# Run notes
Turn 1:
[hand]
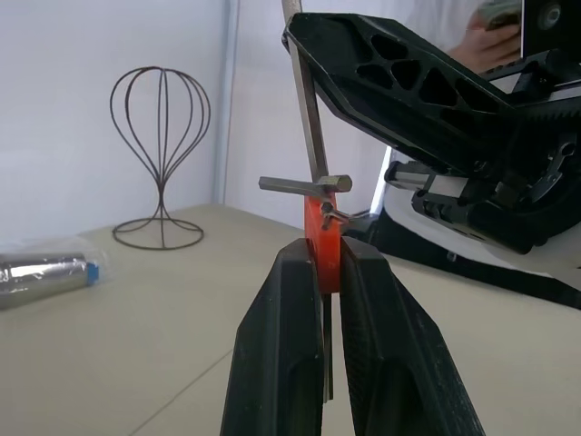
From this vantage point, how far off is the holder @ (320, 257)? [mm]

roughly 87 mm

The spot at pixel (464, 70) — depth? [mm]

roughly 97 mm

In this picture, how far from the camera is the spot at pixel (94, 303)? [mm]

roughly 413 mm

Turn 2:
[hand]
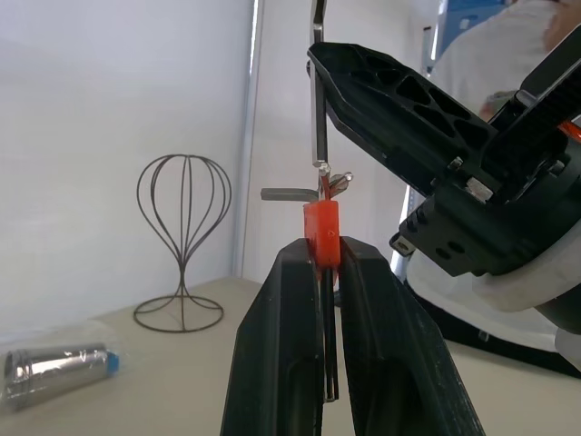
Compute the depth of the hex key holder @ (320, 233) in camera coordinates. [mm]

roughly 92 mm

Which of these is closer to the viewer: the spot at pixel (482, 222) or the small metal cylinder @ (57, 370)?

the spot at pixel (482, 222)

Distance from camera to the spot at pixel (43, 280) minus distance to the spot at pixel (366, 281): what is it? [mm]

roughly 573 mm

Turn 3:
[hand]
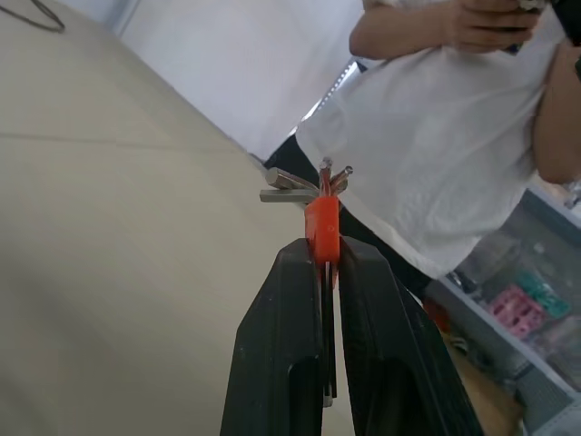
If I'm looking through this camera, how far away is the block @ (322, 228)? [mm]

roughly 92 mm

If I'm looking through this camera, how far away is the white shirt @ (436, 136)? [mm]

roughly 562 mm

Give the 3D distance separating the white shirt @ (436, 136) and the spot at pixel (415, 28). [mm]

roughly 171 mm

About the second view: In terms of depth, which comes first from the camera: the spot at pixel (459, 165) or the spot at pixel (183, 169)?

the spot at pixel (459, 165)

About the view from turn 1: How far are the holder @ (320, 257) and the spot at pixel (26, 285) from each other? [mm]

roughly 422 mm

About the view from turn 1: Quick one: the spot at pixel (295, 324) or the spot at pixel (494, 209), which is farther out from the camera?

the spot at pixel (494, 209)

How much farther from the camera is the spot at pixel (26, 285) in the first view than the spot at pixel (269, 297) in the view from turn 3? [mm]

312 mm

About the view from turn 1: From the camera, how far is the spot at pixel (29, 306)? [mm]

roughly 389 mm

